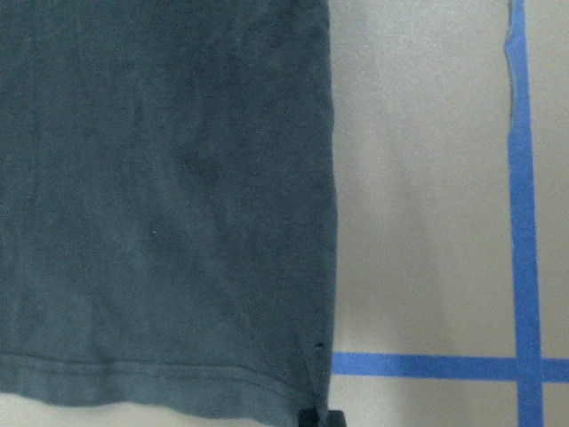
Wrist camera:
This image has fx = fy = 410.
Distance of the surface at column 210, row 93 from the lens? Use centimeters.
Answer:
20.2 centimeters
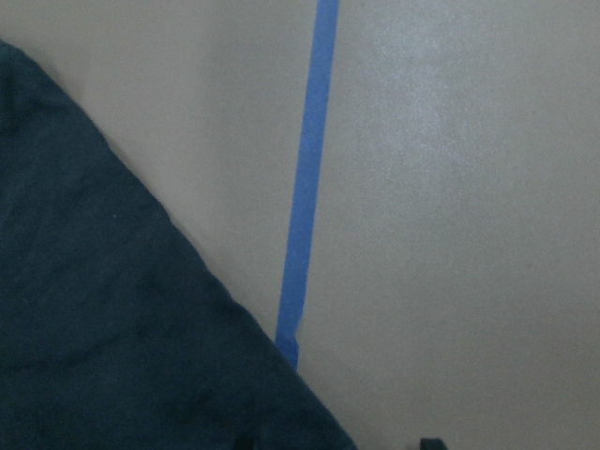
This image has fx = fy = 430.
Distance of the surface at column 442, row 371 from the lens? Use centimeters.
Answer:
16.3 centimeters
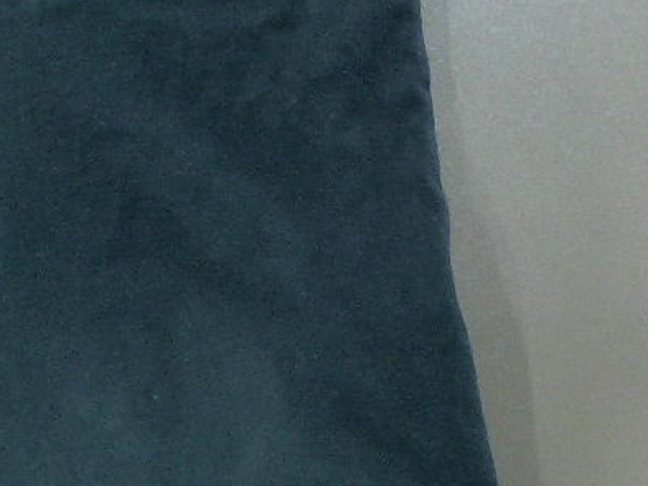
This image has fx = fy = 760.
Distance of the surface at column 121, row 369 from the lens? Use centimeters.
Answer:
23.6 centimeters
